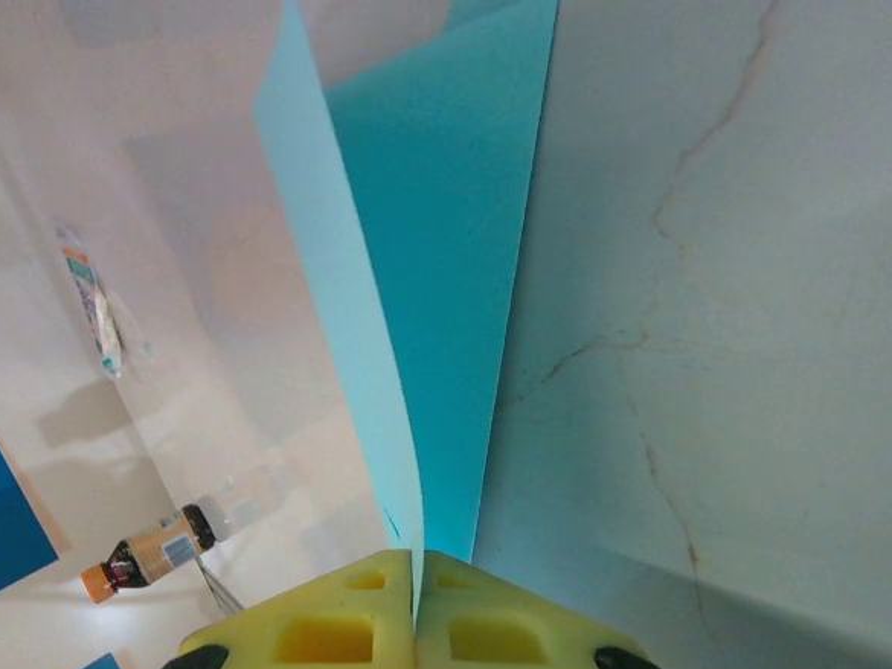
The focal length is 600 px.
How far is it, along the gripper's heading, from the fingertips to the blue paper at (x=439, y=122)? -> 20 mm.
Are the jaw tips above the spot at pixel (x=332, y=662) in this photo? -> Yes.
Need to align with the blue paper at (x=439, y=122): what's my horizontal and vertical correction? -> Right by 3 mm, up by 65 mm.
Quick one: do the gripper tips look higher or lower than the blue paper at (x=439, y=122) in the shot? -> Lower.
